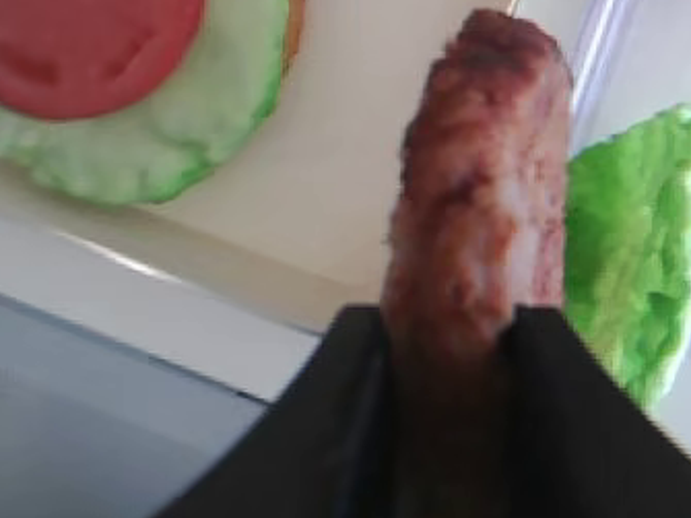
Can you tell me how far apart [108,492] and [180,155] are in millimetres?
353

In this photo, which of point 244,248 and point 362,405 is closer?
point 362,405

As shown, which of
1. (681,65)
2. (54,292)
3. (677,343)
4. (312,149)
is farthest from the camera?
(54,292)

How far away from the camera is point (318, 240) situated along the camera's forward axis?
32.9cm

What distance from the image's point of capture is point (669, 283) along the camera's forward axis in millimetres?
213

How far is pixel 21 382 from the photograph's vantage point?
60.8 centimetres

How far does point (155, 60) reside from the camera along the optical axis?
0.30m

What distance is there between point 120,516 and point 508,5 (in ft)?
1.39

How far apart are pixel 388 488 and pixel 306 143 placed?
21.9cm

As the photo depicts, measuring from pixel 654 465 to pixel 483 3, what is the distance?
0.24 metres

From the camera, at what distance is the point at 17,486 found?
0.62 meters

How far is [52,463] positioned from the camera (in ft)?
2.02

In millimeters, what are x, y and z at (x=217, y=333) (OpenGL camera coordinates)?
(-42, -24, -343)

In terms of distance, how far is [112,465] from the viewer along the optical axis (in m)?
0.61

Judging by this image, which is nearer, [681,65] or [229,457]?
[229,457]

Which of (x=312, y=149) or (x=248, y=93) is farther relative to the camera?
(x=312, y=149)

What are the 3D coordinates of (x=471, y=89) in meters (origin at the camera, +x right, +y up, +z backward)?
(0.013, 0.017, -0.103)

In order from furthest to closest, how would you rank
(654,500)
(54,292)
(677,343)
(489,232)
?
(54,292) > (677,343) > (489,232) > (654,500)

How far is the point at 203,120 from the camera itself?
0.993ft

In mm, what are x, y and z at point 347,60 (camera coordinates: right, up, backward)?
(0, 62, -313)

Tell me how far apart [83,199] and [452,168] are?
0.24m

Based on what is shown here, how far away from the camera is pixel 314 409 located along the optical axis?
95mm

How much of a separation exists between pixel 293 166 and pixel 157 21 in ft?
0.20
